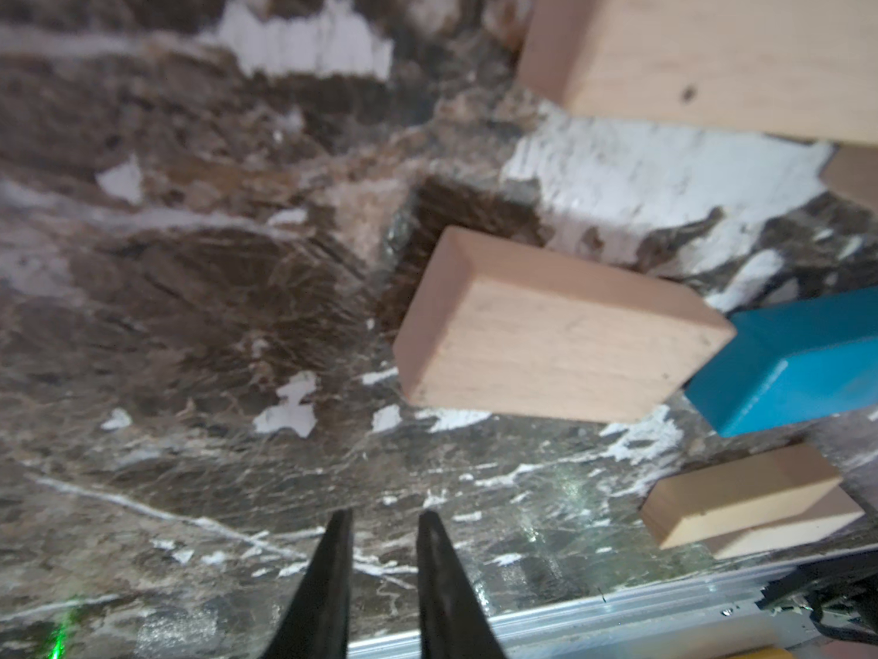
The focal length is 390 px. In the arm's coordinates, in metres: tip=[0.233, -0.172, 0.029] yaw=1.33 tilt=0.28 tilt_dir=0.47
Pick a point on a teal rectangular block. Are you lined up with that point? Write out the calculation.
Teal rectangular block: at (845, 351)
Spot straight below the gripper: (373, 461)
Offset right in the picture ≈ 0.104 m
Offset up in the picture ≈ 0.037 m
Picture right, in the arm's axes = (cos(yaw), sin(yaw)) = (cos(1.33), sin(1.33)) = (0.238, 0.971)
Picture up, in the arm's axes = (-sin(yaw), cos(yaw)) = (-0.971, 0.238)
Move = offset right · picture right + offset up · picture up = 0.104 · (0.238, 0.971) + 0.037 · (-0.971, 0.238) = (-0.011, 0.110) m
Target = tip + move = (0.233, -0.172) + (-0.011, 0.110) = (0.222, -0.062) m
Length of the move = √((-0.011)² + 0.110²) = 0.111 m
Lined up (within 0.02 m)? 0.111 ≥ 0.02, so no
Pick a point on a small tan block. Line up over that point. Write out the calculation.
Small tan block: at (533, 332)
Spot straight below the gripper: (373, 461)
Offset right in the picture ≈ 0.026 m
Offset up in the picture ≈ 0.055 m
Picture right, in the arm's axes = (cos(yaw), sin(yaw)) = (cos(1.33), sin(1.33)) = (0.238, 0.971)
Picture up, in the arm's axes = (-sin(yaw), cos(yaw)) = (-0.971, 0.238)
Move = offset right · picture right + offset up · picture up = 0.026 · (0.238, 0.971) + 0.055 · (-0.971, 0.238) = (-0.047, 0.038) m
Target = tip + move = (0.233, -0.172) + (-0.047, 0.038) = (0.186, -0.134) m
Length of the move = √((-0.047)² + 0.038²) = 0.060 m
Lined up before the move (within 0.02 m)? 0.060 ≥ 0.02, so no
